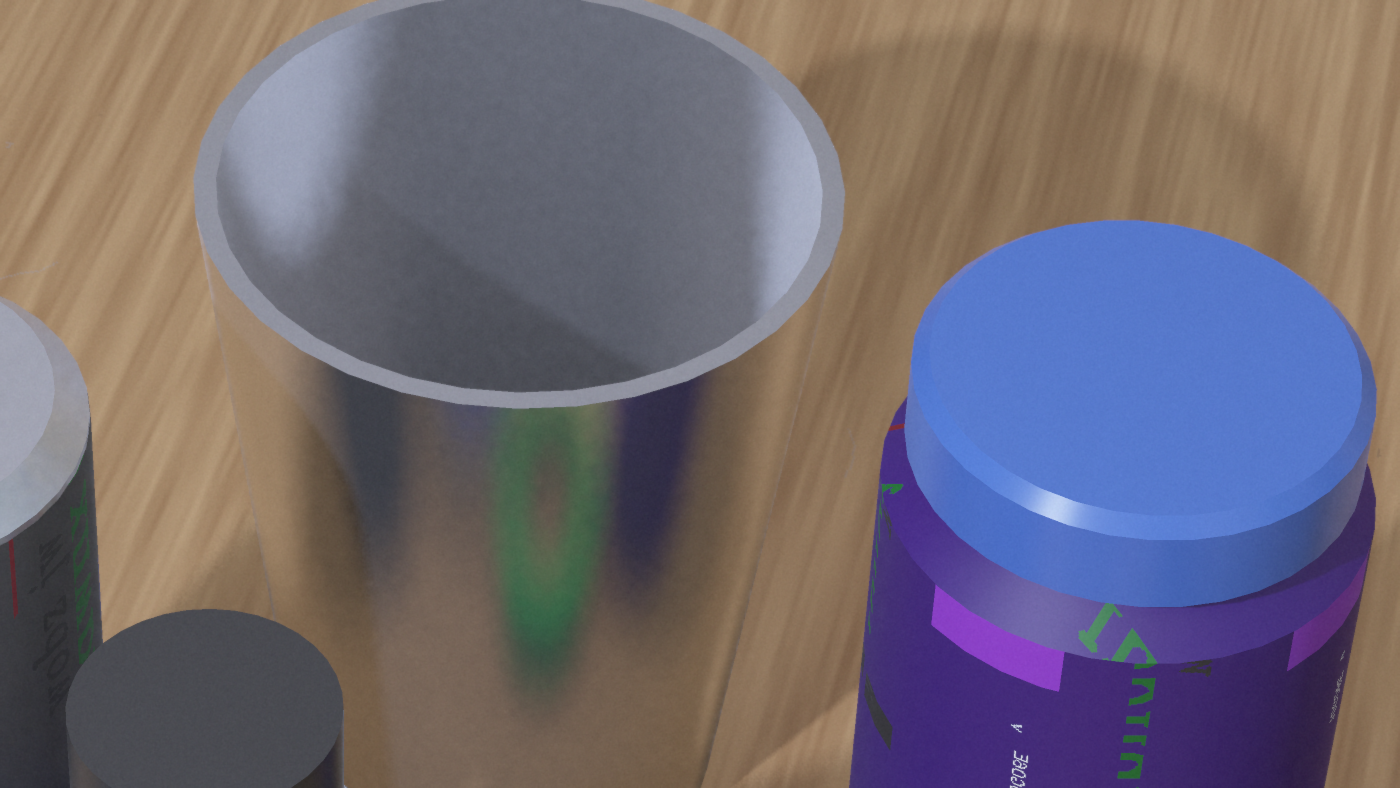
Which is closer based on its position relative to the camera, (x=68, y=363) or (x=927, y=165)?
(x=68, y=363)

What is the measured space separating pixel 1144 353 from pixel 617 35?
0.429ft

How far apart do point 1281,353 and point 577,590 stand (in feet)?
0.380

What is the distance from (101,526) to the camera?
0.766 metres

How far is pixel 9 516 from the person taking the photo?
58.2 cm

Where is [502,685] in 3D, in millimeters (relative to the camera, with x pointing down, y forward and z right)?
(40, 677, -27)

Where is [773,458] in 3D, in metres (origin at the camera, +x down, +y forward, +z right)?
(0.009, 0.675, 0.010)

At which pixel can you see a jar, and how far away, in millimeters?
(1118, 522), 571 millimeters

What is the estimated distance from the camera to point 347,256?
27.84 inches

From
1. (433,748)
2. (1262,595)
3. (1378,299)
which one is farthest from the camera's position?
(1378,299)

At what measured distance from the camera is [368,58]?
27.22 inches

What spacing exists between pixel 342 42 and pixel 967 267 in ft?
0.403

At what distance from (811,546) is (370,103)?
0.385 ft

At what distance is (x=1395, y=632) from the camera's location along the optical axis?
2.502 feet

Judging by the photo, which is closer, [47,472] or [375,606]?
[47,472]

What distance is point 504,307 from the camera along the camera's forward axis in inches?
28.52

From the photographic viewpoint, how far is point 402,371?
0.726 metres

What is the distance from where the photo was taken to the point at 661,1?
867mm
